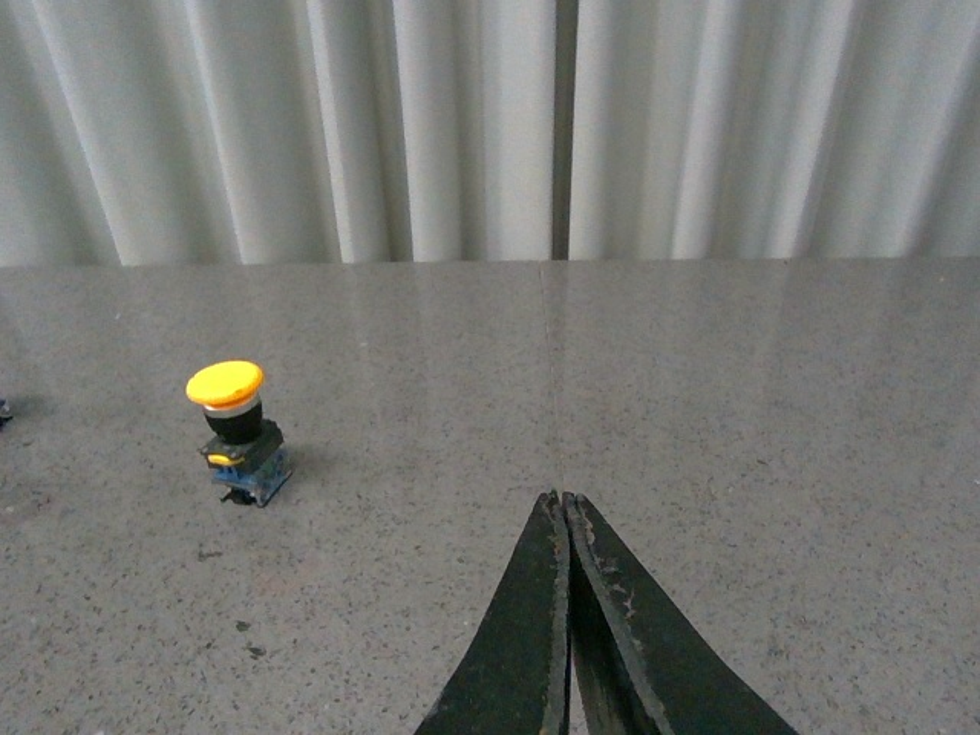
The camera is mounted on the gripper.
Q1. What's the camera depth reading for the yellow cap at column 230, row 383 (millimetres)? Digits only.
A1. 318

Q2. Grasp planning: width of the yellow cap at column 230, row 383 (millimetres)? Digits only.
A2. 38

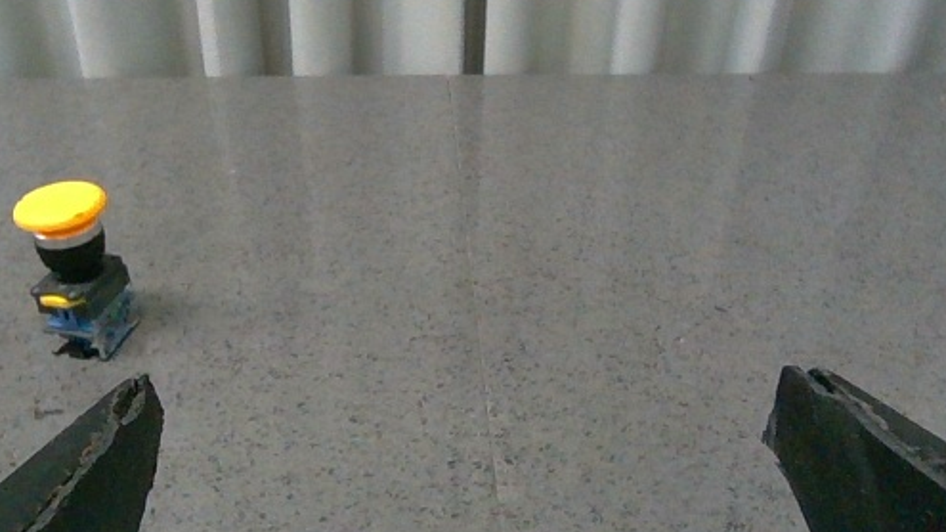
Q3. What's the camera depth reading for the yellow cap at column 62, row 207 (millimetres)? Digits only.
A3. 326

